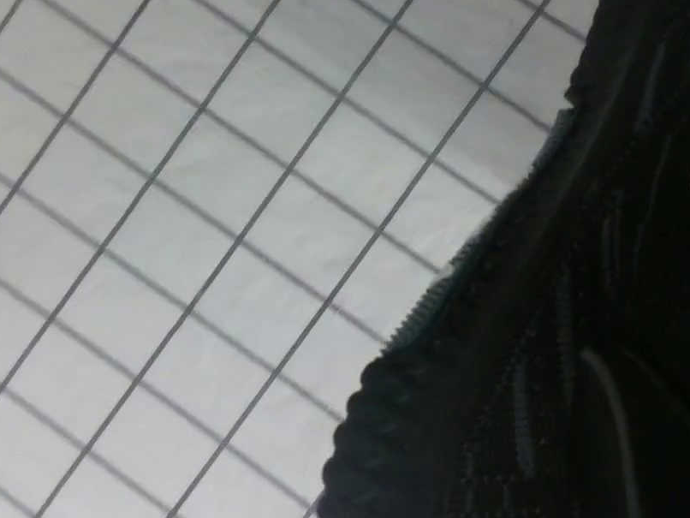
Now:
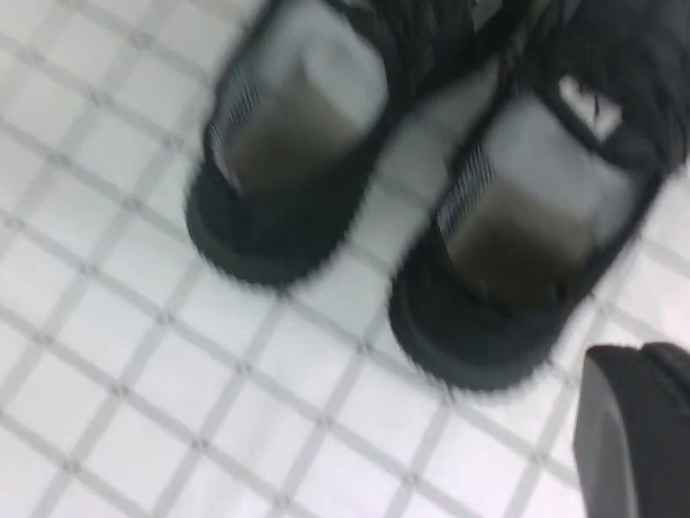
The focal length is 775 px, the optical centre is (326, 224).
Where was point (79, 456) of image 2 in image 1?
out of view
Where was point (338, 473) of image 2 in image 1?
out of view
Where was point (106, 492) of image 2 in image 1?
out of view
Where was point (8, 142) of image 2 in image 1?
out of view
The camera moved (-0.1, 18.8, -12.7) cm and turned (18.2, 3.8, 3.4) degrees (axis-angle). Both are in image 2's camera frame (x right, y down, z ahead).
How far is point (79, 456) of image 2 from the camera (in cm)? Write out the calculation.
Same point in image 1: out of view, so can't triangulate
Depth ≈ 39.3 cm
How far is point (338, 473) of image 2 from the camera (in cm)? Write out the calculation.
Same point in image 1: out of view, so can't triangulate
Depth ≈ 38.5 cm
